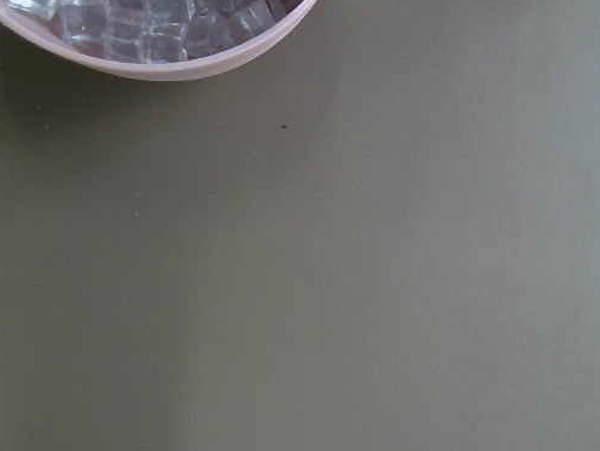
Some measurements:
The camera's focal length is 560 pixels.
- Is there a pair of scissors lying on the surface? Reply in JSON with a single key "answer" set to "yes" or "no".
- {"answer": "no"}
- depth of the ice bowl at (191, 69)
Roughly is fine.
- Close to 10 in.
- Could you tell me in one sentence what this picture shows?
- A pale pink bowl-like container filled with clear, ice-like cubes sits partly in view at the top left of a mostly bare grey surface.
